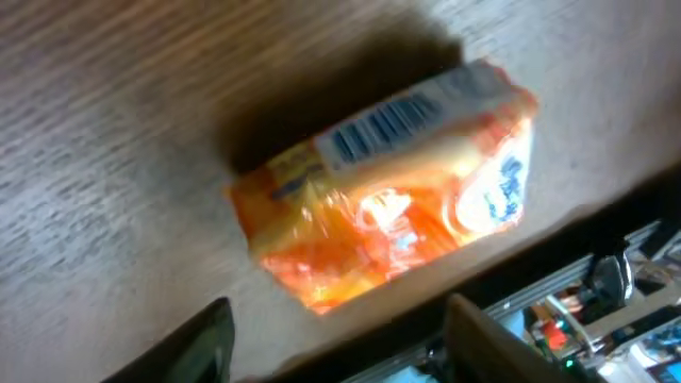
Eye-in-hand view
Measured along its longest side, the blue barcode is about twenty-five millimetres.
By my estimate, the blue barcode is eighty millimetres from the camera.
